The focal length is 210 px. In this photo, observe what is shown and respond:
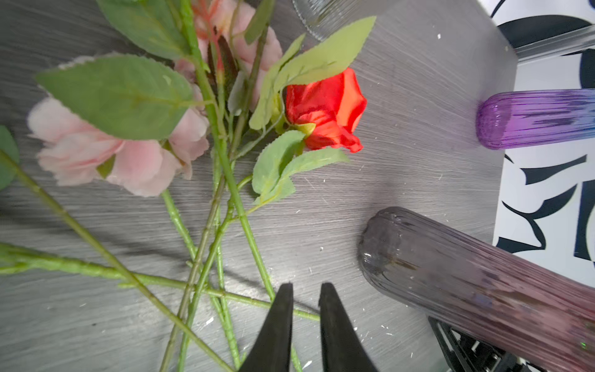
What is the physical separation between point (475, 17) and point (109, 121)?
56.9 cm

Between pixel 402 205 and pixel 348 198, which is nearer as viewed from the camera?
pixel 348 198

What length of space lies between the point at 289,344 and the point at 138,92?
0.379 feet

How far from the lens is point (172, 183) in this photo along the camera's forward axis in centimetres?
15.1

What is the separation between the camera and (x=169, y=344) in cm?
13.5

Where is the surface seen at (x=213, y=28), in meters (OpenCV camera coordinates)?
(-0.050, -0.077, 0.114)

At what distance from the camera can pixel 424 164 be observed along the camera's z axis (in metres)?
0.34

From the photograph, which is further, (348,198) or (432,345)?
(432,345)

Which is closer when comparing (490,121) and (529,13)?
(490,121)

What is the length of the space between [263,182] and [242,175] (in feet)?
0.12

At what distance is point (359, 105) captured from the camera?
0.15 meters

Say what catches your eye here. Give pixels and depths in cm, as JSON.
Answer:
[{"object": "frilly pink bloom", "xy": [96, 151], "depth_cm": 9.5}]

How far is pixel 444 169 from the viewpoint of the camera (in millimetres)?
374

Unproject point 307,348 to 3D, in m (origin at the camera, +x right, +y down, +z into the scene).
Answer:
(0.003, 0.181, 0.235)

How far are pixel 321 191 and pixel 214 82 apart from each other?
0.464 feet

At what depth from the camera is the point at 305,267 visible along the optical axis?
0.22 m

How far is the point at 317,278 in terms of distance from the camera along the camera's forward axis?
23.5 cm

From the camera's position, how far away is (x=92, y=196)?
0.13 m
